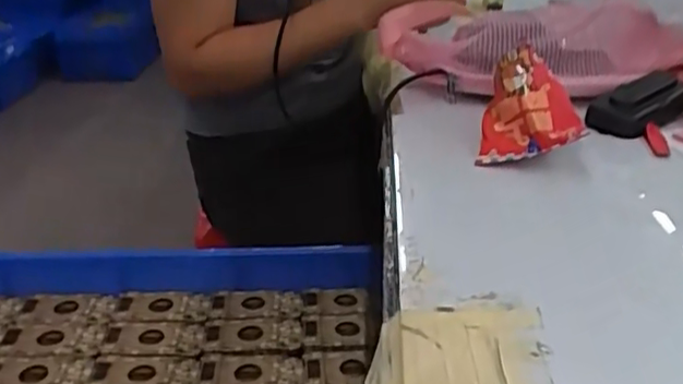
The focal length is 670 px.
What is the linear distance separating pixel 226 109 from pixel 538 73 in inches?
16.52

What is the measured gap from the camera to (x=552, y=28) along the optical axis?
0.667 m

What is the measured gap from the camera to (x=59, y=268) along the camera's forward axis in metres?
0.703

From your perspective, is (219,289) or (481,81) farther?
(219,289)

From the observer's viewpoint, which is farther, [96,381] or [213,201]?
[213,201]

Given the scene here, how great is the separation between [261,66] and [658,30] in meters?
0.432

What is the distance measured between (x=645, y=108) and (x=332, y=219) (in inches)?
26.75

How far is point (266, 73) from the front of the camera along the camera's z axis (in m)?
0.801

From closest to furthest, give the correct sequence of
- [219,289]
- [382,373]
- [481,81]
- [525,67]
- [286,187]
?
1. [382,373]
2. [525,67]
3. [481,81]
4. [219,289]
5. [286,187]

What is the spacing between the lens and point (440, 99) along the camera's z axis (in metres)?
0.656

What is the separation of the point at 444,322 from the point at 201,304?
416 mm

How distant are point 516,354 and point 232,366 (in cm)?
36.2

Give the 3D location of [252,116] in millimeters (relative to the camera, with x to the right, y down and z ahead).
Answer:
(-115, -98, 872)

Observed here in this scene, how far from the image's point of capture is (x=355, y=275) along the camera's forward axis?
0.739 m

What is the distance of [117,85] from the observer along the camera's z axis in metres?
2.434

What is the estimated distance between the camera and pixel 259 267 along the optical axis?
720 mm

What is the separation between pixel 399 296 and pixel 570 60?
0.378 m

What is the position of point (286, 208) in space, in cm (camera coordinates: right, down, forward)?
(-9.3, 2.9, 113.6)

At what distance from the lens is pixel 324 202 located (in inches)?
44.03

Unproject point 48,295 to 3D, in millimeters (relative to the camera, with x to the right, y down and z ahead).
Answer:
(-314, 111, 721)

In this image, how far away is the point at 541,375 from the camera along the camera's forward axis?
0.322m

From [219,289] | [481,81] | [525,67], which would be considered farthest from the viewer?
[219,289]
